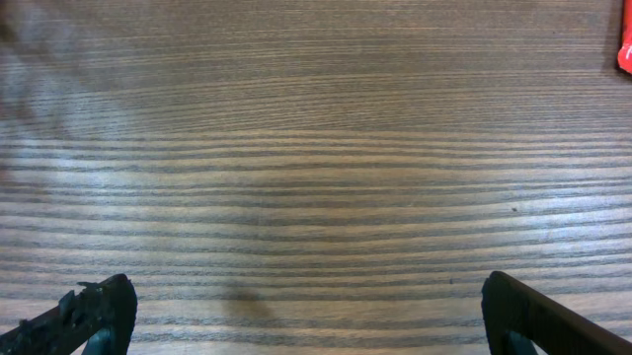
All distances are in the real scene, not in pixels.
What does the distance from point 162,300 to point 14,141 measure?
0.12 meters

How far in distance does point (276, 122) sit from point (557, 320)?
6.04 inches

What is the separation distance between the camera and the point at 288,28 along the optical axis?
0.667 feet

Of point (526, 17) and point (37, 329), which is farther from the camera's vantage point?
point (526, 17)

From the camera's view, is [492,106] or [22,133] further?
[492,106]

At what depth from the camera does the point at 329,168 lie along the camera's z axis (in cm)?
18.1

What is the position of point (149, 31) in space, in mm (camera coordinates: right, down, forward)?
(-102, -90, 193)

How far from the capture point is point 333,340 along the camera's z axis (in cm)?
15.9

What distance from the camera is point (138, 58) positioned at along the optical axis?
0.19 m

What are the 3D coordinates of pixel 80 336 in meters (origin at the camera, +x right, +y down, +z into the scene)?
(-0.052, 0.035, 0.069)

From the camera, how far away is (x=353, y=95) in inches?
7.68

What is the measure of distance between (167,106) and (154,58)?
0.03 m

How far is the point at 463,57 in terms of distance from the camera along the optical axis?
21.1 cm

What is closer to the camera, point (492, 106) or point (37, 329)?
point (37, 329)

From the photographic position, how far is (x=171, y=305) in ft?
0.51

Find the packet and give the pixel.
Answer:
(624,49)

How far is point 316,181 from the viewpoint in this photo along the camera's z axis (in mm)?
179
